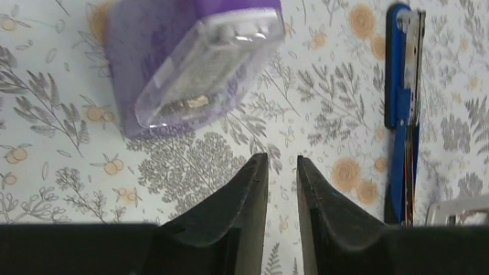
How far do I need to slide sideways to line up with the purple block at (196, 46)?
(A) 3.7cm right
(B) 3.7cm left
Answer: B
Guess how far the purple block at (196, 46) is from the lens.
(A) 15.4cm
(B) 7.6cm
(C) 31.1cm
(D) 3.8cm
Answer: A
